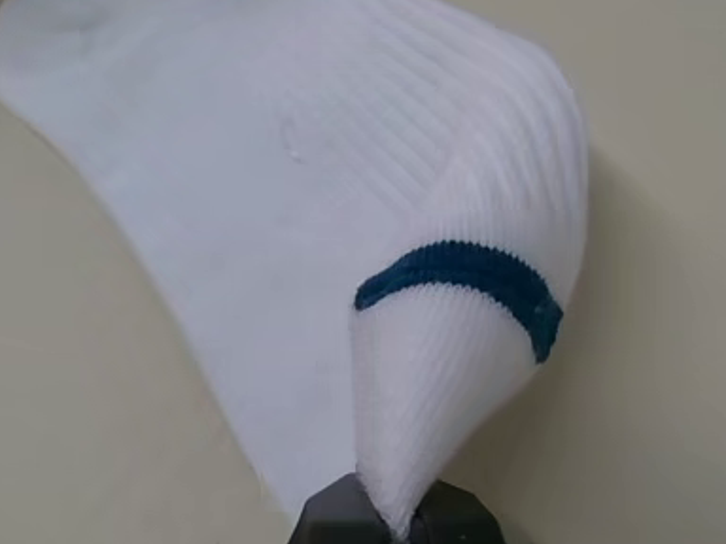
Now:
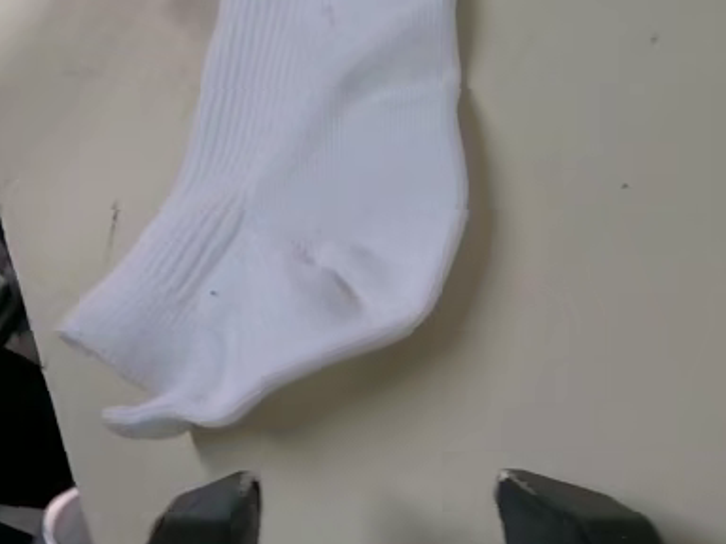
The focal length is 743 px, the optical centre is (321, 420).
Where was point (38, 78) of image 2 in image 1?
out of view
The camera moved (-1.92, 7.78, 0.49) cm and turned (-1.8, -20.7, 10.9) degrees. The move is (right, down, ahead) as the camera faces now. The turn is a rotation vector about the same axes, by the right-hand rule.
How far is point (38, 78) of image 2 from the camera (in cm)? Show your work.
Match in image 1: out of view, so can't triangulate
Estimated depth ≈ 29.3 cm
